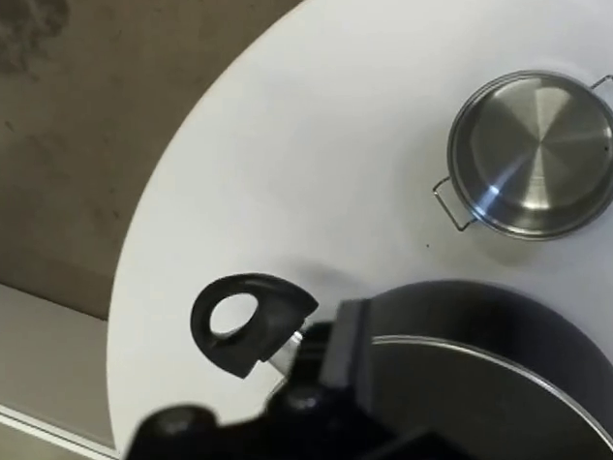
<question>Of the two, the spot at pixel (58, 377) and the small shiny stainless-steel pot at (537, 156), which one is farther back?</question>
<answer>The spot at pixel (58, 377)</answer>
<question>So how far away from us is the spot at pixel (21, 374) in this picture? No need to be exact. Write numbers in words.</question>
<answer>Five feet</answer>
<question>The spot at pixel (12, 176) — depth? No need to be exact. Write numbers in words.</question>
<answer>Six feet</answer>
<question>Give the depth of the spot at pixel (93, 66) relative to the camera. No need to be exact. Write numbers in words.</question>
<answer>Five feet</answer>
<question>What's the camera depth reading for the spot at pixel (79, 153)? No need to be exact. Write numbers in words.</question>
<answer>Five feet</answer>
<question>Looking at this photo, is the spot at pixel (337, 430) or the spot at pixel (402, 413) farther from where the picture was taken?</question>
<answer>The spot at pixel (402, 413)</answer>
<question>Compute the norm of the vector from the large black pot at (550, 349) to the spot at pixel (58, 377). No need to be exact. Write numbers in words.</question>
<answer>Four feet</answer>
